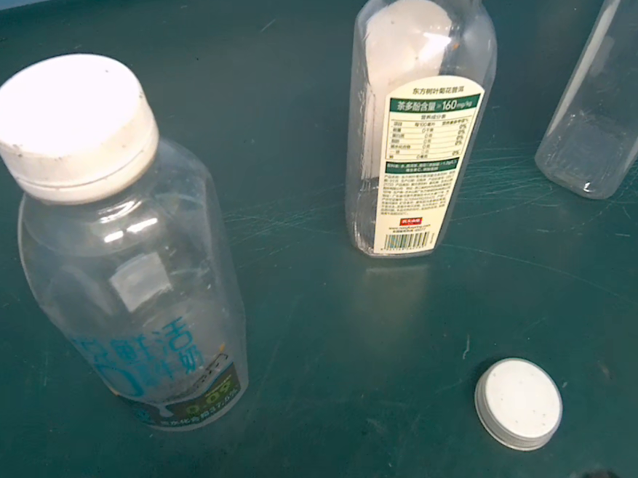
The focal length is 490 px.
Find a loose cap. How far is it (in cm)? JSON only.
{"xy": [518, 402], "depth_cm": 23.5}
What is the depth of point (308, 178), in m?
0.33
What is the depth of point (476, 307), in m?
0.28
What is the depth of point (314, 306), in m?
0.27
